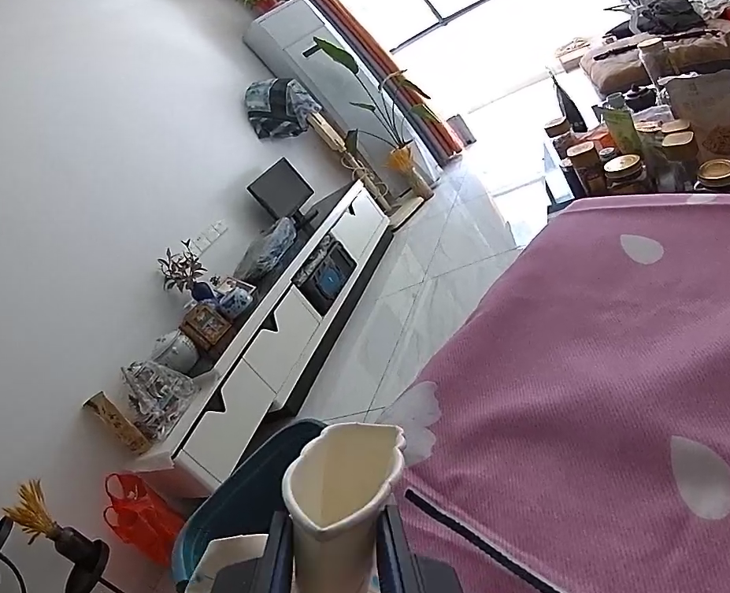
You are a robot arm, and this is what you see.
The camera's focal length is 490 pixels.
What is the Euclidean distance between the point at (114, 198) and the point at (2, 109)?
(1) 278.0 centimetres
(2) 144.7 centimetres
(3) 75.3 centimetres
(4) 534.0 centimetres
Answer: 3
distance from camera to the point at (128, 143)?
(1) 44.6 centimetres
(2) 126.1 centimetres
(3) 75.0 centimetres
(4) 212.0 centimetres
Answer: 4
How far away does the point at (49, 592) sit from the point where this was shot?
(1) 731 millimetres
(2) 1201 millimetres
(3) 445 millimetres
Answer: 2
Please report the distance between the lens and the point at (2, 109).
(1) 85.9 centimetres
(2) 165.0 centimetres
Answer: 2
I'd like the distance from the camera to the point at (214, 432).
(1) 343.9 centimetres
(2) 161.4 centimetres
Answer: 2
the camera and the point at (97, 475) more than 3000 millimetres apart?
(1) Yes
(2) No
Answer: 2
